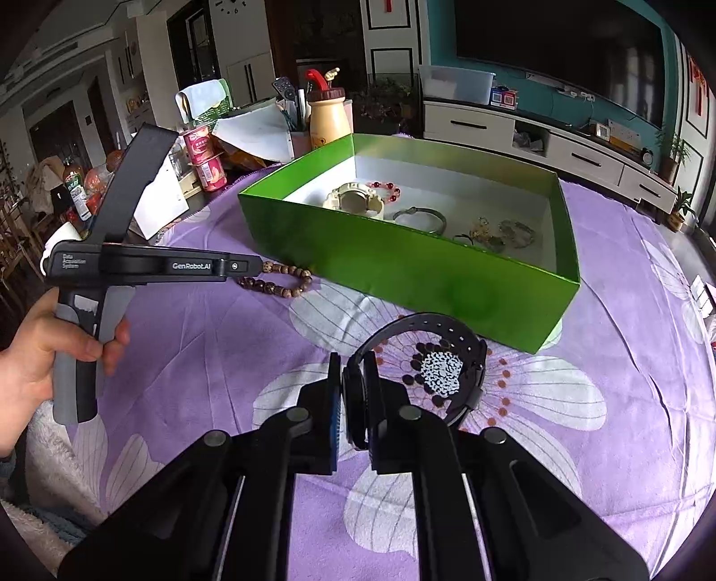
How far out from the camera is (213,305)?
231 millimetres

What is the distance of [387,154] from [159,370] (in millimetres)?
358

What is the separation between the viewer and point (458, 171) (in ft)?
0.98

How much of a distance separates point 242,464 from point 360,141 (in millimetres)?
378

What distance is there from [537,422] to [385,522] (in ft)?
0.36

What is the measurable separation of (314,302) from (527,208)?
268 millimetres

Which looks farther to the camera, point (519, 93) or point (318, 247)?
point (519, 93)

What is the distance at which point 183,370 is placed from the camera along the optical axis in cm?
18.4

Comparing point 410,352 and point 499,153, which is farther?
point 499,153

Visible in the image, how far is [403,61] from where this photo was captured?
1469mm

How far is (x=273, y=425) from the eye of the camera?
70mm

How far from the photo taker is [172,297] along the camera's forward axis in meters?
0.24

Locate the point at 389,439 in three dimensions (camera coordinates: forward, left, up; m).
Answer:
(0.072, -0.010, -0.044)

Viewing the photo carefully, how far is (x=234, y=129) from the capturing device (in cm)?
41.7

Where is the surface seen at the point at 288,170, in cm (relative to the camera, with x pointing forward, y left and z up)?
(26.9, 7.0, 12.8)

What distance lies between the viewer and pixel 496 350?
17.6cm

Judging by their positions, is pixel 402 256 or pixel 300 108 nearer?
pixel 402 256

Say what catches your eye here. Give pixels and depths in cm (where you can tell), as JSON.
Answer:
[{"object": "flower-print purple tablecloth", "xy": [627, 357]}, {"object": "long white media cabinet", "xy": [537, 138], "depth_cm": 130.5}, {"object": "wall-mounted television", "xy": [559, 67]}, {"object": "wall clock", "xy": [225, 5]}]
